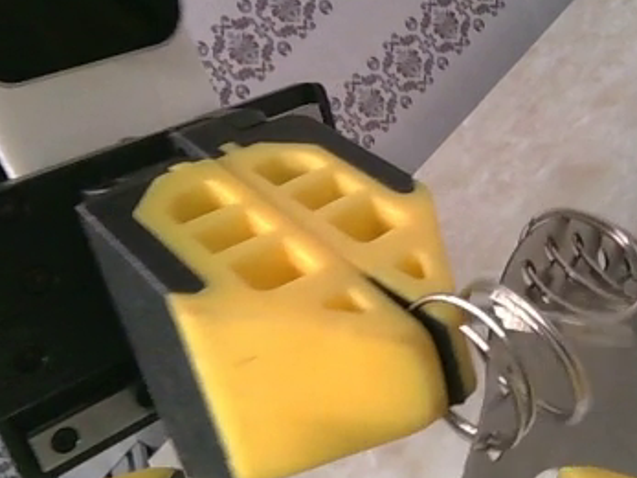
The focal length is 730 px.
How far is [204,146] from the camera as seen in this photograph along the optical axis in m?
0.144

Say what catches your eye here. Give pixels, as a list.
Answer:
- wire (463,330)

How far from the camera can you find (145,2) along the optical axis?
0.473 ft

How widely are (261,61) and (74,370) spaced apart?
0.602m

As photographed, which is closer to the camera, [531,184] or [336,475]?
[336,475]

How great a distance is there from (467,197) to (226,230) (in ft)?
1.761

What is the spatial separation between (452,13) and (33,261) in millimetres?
705

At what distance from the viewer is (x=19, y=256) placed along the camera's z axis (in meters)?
0.142

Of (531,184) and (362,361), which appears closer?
(362,361)

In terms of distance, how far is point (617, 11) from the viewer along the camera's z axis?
2.198 feet

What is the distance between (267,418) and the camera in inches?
4.22

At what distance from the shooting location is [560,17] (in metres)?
0.748

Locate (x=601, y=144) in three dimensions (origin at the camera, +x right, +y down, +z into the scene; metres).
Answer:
(0.220, -0.073, 0.546)

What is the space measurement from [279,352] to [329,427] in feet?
0.045

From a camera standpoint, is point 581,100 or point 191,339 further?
point 581,100

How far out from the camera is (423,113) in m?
0.788

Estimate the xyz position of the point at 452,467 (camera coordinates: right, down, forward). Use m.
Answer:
(0.081, 0.138, 0.432)

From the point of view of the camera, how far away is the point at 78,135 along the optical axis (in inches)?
5.93
